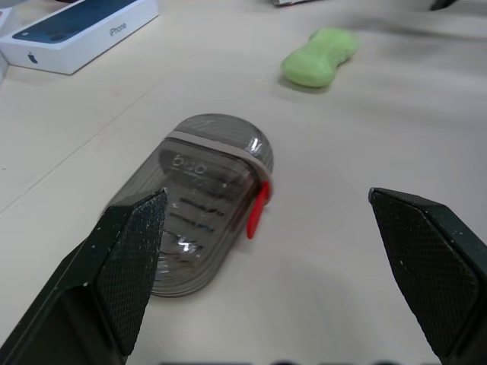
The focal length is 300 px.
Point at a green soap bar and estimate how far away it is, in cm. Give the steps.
Pixel: (312, 65)
Edges: (306, 43), (336, 72)
Apparent span = √((336 - 306)² + (72 - 43)²) = 42 px
Real span ≈ 3.9 cm
Distance = focal length · real span / apparent span = 300 · 3.9 / 42 = 27.9 cm
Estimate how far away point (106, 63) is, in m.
0.349
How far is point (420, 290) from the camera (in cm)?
7.4
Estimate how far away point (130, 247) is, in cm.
7.0
